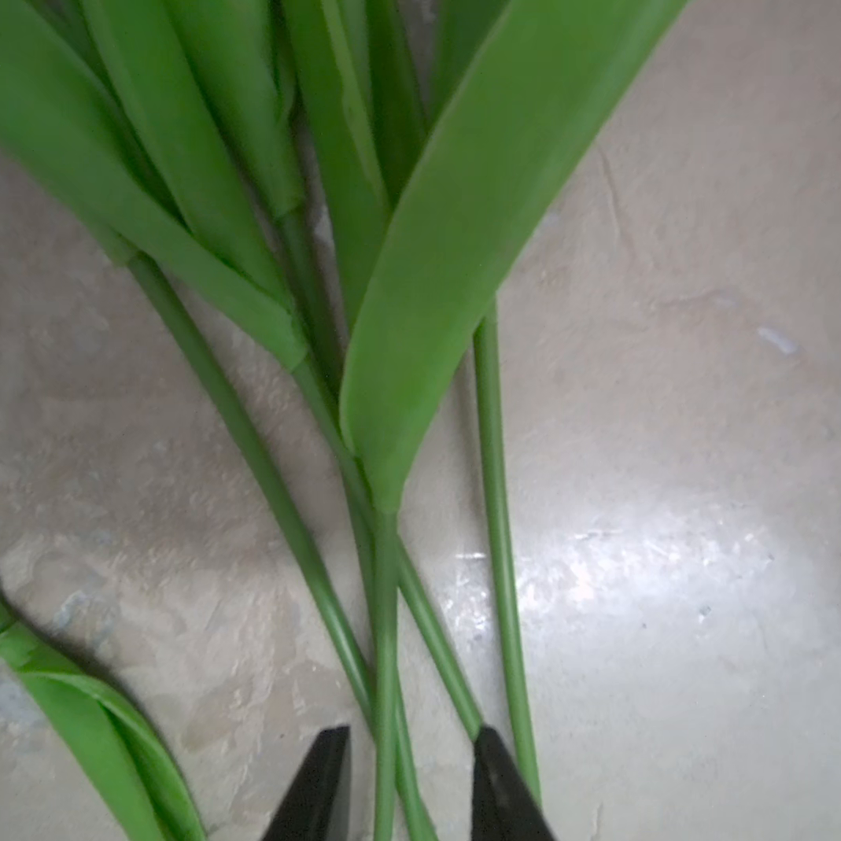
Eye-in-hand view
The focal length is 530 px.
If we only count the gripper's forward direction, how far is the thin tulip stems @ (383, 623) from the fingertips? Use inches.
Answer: 1.2 in
